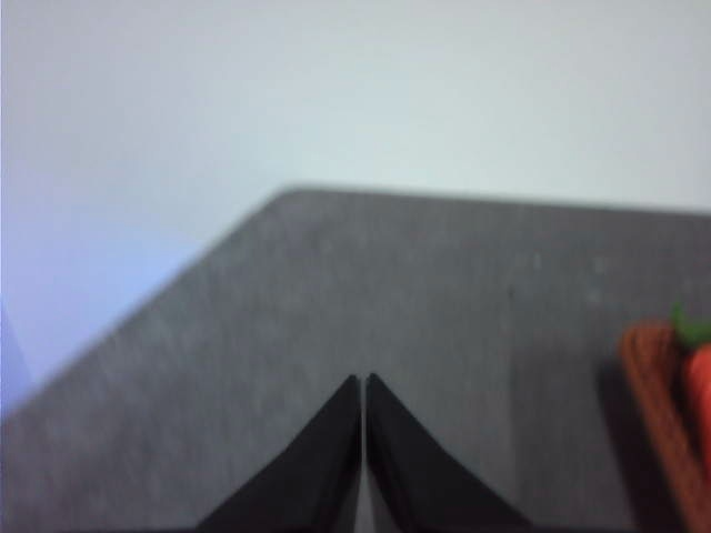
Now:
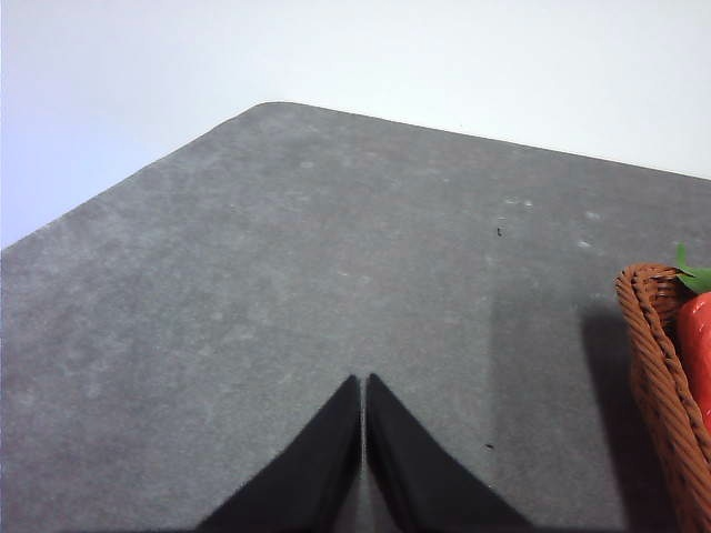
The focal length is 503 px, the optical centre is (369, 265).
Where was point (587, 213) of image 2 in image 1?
[595, 265]
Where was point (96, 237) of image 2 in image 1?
[145, 341]
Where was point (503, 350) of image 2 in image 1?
[522, 412]
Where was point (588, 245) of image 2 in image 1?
[598, 297]
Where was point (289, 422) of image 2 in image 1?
hidden
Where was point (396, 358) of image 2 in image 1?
hidden
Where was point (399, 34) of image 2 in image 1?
[399, 119]
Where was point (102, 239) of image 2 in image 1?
[151, 343]
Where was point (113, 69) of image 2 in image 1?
[147, 178]
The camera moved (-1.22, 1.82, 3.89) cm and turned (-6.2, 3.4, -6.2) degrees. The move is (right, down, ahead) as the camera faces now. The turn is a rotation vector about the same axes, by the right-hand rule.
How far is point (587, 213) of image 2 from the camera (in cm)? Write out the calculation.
Same point in image 1: (595, 265)
Lens distortion: small
Corrected for the turn = (595, 265) rotated by (6.2, -3.4, 6.2) degrees = (562, 234)
Parallax in x = 562 - 587 = -25 px
Pixels from centre = 562 - 369 = 193 px
Depth = (focal length * move right - pixels from centre * move ahead) / parallax = (503 * (-1.22) - 193 * 3.89) / (-25) = (-613.66 - 750.77) / (-25) = -1364.43 / (-25) = 54.6 cm
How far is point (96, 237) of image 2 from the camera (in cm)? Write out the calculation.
Same point in image 1: (145, 341)
Lens distortion: small
Corrected for the turn = (145, 341) rotated by (6.2, -3.4, 6.2) degrees = (106, 261)
Parallax in y = 261 - 237 = 24 px
Pixels from centre = 261 - 265 = -4 px
Depth = (focal length * move down - pixels from centre * move ahead) / parallax = (503 * 1.82 - (-4) * 3.89) / 24 = (915.46 - (-15.56)) / 24 = 931.02 / 24 = 38.8 cm
